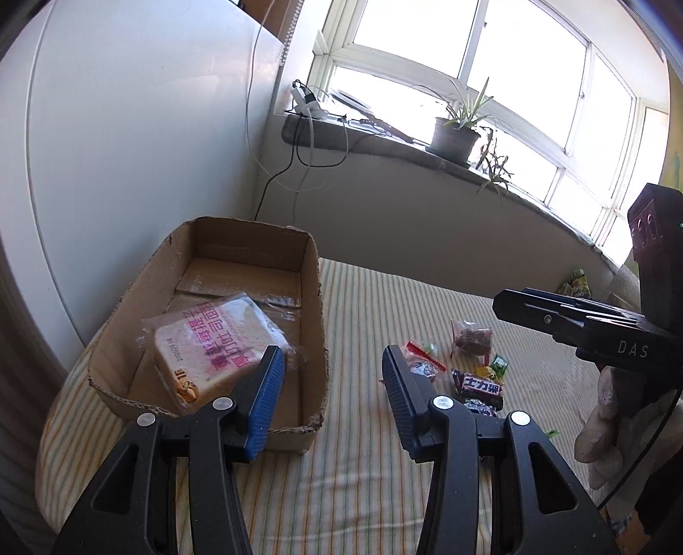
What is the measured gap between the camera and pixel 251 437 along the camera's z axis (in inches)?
2.63

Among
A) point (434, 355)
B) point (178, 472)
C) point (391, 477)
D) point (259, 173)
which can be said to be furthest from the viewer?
point (259, 173)

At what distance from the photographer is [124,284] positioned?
239mm

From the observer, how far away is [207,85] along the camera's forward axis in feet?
0.911

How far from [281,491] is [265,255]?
0.283 meters

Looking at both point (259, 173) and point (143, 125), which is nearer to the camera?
point (143, 125)

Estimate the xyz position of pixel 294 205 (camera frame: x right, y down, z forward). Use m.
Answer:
(-0.124, -0.191, 0.686)

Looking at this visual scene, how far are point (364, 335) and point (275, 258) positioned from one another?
0.156 meters

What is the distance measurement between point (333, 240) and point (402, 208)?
20.9 centimetres

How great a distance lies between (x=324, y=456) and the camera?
176 mm

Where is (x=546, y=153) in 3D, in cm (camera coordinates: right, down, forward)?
(131.0, -79.1, 119.5)

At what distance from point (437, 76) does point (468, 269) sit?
1068mm

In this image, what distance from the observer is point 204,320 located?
19.9 cm

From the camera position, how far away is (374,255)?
0.765 meters

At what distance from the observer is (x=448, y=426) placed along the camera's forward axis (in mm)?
64

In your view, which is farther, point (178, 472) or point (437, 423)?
point (178, 472)

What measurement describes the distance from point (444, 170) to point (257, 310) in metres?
0.622

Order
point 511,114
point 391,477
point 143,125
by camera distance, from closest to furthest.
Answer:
1. point 391,477
2. point 143,125
3. point 511,114

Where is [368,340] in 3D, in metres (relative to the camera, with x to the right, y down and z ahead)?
(0.031, 0.072, 0.302)

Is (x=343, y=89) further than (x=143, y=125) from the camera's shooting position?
Yes

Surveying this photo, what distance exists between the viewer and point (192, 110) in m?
0.275

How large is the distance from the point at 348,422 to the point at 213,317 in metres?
0.146

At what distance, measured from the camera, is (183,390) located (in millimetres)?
145
